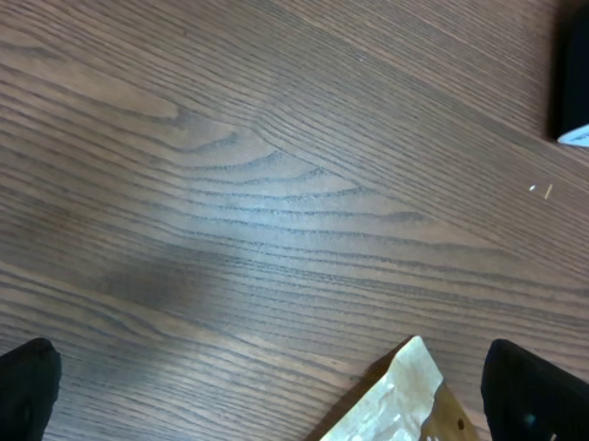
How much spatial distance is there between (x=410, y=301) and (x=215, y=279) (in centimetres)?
14.4

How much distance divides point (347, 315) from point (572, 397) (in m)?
0.213

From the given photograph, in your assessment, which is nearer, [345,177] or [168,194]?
[168,194]

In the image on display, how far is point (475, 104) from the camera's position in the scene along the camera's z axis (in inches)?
12.43

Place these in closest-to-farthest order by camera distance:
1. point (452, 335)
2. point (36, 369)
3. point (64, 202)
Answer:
point (36, 369) → point (64, 202) → point (452, 335)

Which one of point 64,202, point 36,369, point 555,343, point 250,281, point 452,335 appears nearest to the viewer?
point 36,369

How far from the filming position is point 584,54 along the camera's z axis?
312 mm

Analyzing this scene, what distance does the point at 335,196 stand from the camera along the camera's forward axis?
278 millimetres

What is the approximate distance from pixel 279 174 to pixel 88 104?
0.123m

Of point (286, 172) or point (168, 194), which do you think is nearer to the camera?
point (168, 194)

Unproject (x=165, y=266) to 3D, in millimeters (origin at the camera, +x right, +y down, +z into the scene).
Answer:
(-80, 28, 241)

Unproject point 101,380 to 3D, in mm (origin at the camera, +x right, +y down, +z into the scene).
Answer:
(-115, 96, 229)

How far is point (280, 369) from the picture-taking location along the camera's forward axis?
26.5 centimetres

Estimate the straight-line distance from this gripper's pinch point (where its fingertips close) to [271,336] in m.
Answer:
0.174

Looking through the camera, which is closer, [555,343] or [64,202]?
[64,202]

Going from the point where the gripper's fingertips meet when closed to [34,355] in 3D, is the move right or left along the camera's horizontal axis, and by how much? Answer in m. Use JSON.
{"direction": "left", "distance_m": 0.047}

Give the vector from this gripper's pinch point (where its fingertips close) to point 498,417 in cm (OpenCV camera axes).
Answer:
(5.2, 0.9, -0.6)

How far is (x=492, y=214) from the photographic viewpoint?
321 millimetres

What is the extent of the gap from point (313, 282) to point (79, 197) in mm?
157

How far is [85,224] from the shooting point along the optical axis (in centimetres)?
22.6

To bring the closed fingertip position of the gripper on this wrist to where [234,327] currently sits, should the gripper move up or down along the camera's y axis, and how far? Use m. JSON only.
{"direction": "down", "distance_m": 0.035}

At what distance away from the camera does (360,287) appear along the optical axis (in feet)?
0.932

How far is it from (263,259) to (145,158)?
0.319 ft

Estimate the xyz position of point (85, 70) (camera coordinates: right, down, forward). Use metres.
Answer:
(-0.123, -0.089, 0.226)

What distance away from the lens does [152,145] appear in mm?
238

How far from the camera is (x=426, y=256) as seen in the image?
0.990 feet

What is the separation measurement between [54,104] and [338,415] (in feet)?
0.890
